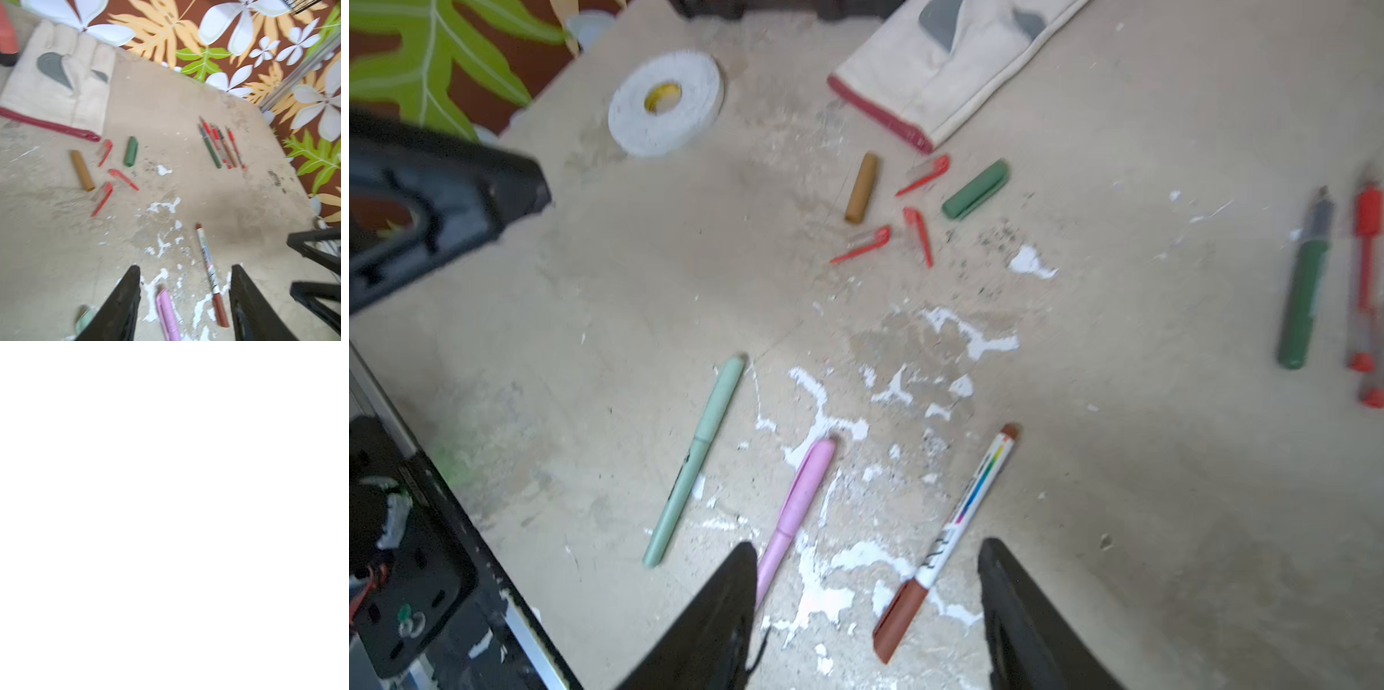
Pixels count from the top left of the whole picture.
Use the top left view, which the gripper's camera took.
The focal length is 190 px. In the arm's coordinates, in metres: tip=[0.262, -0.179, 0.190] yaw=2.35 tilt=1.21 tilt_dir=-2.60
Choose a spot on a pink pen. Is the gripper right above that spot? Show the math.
Pink pen: at (166, 312)
Where the gripper would land: (99, 307)
Offset right in the image ~ 0.081 m
Offset up in the image ~ -0.002 m
Image right, in the arm's axes = (cos(yaw), sin(yaw)) = (cos(2.35), sin(2.35)) = (-0.703, 0.711)
Image up, in the arm's axes = (-sin(yaw), cos(yaw)) = (-0.711, -0.703)
Move = offset right * image right + offset up * image up = 0.081 * (-0.703, 0.711) + (-0.002) * (-0.711, -0.703) = (-0.056, 0.059) m
Goal = tip + move = (0.262, -0.179) + (-0.056, 0.059) = (0.206, -0.120) m
Distance to move = sqrt((-0.056)**2 + 0.059**2) = 0.081 m
Lined up (within 0.02 m)? 0.081 >= 0.02, so no
